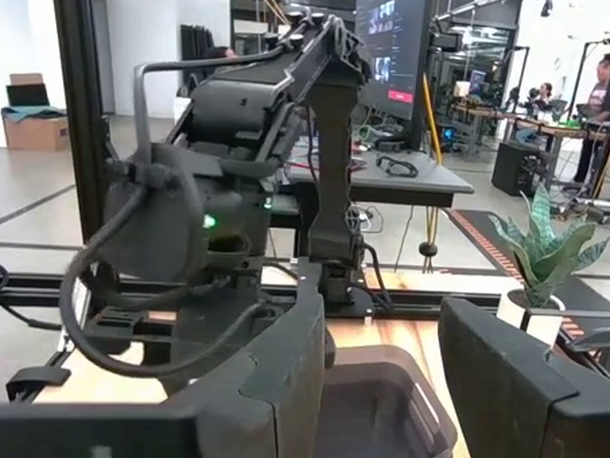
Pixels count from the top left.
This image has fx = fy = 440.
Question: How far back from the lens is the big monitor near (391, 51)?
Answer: 106.9 centimeters

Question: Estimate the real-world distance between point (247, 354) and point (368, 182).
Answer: 100.9 centimeters

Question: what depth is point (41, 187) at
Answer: 416.7 centimeters

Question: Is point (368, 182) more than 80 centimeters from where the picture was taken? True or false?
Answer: true

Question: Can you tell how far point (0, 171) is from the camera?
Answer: 451.9 centimeters

